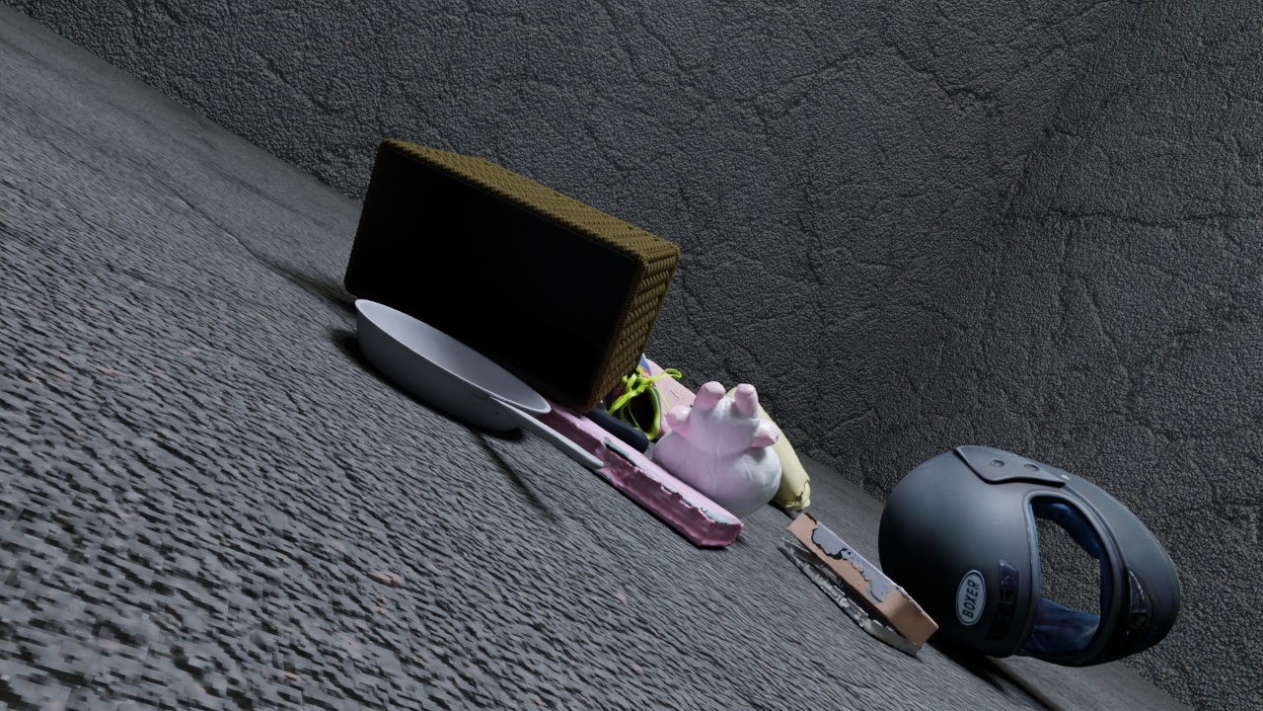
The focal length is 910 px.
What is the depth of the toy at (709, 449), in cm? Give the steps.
Edge pixels: (669, 410), (780, 482)
Actual size ≈ 13.8 cm
Apparent size = √((780 − 669)² + (482 − 410)²) = 132 px
Depth = focal length × actual size ÷ apparent size = 910 × 13.8 ÷ 132 = 95.1 cm
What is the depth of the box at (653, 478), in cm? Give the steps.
Edge pixels: (545, 415), (733, 542)
Actual size ≈ 22.6 cm
Apparent size = √((733 − 545)² + (542 − 415)²) = 227 px
Depth = focal length × actual size ÷ apparent size = 910 × 22.6 ÷ 227 = 90.6 cm
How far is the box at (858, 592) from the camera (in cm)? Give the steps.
Edge pixels: (787, 528), (926, 642)
Actual size ≈ 19.4 cm
Apparent size = √((926 − 787)² + (642 − 528)²) = 180 px
Depth = focal length × actual size ÷ apparent size = 910 × 19.4 ÷ 180 = 98.1 cm
